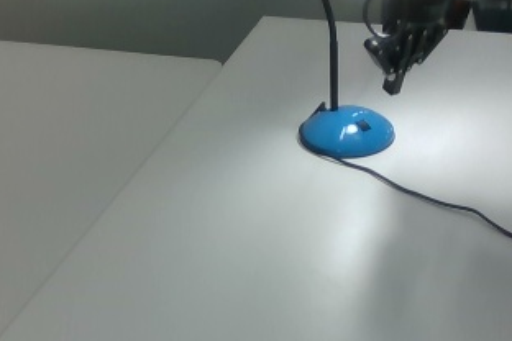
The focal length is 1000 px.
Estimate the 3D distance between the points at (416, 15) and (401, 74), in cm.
11.1
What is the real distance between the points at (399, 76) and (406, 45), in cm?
6.0
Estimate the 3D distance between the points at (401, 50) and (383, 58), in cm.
3.1
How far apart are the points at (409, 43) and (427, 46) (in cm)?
5.6
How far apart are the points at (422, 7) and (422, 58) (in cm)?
11.5
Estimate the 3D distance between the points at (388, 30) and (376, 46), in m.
0.03
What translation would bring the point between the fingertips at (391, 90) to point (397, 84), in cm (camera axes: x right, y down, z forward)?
0.5, -0.5, -2.1
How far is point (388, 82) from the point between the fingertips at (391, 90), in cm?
2.4
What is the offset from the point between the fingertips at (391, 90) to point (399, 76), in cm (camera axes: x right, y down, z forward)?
0.5, -1.4, -3.2
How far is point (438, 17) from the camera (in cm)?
126.5
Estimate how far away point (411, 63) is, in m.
1.34
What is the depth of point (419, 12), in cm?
125.0
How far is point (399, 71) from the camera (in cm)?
134.1
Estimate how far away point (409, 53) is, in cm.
131.8
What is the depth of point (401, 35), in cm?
129.1
